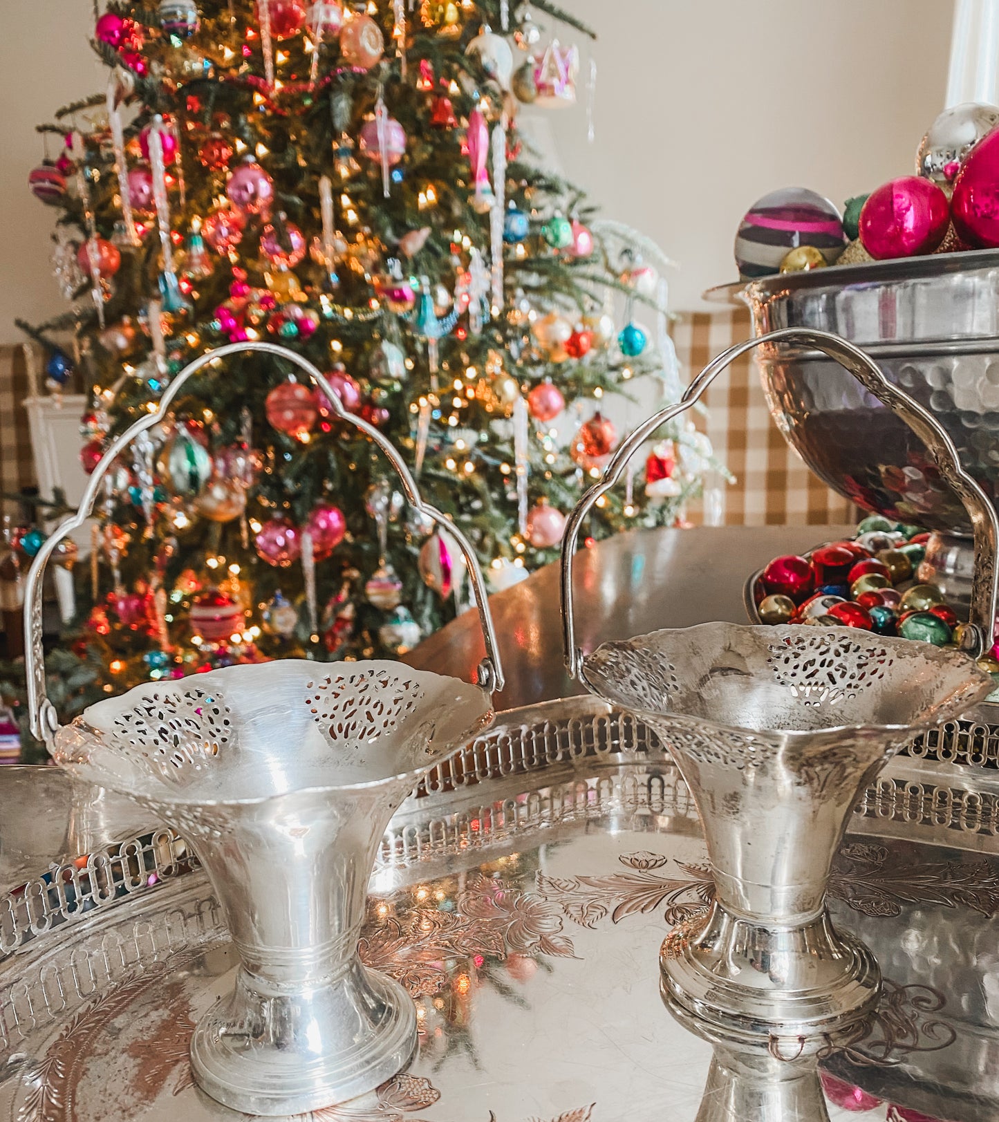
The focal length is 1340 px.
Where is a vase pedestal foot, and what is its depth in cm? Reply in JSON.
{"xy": [303, 1042], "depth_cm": 46.3}
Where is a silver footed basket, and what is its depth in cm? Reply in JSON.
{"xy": [277, 819], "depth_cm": 44.1}
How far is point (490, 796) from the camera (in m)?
0.64
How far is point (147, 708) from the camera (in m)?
0.53
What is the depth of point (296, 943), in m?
0.47
